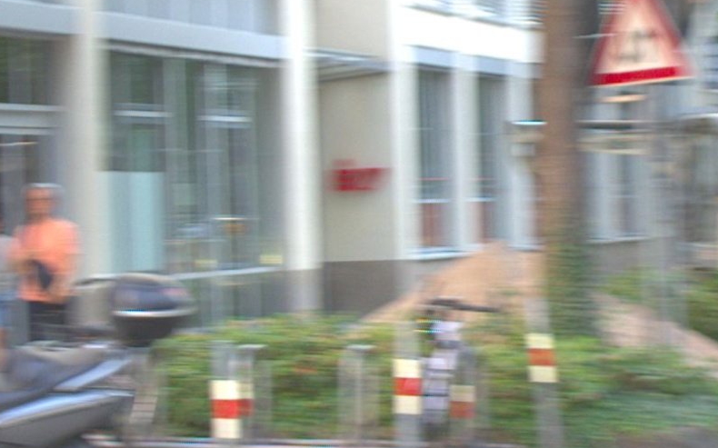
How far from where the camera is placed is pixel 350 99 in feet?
127

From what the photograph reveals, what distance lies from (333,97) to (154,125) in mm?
2100

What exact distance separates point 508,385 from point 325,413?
134cm

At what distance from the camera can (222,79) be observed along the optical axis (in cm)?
3221

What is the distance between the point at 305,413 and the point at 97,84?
29.2 feet

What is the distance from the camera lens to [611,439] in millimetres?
19223

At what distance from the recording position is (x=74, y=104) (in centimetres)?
2805

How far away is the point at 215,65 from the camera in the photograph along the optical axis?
34174 millimetres

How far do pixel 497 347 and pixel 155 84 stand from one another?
1558 centimetres

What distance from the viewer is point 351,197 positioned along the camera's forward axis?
127 ft

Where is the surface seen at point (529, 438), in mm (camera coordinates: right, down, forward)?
(1066, 1331, 19504)

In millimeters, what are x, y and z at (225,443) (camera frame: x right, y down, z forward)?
(-828, 1354, 19317)

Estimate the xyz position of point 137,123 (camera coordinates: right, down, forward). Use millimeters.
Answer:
(-2096, -953, 29480)

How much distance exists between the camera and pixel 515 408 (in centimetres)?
1948

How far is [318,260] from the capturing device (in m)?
34.3

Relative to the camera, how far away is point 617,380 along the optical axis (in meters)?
19.5
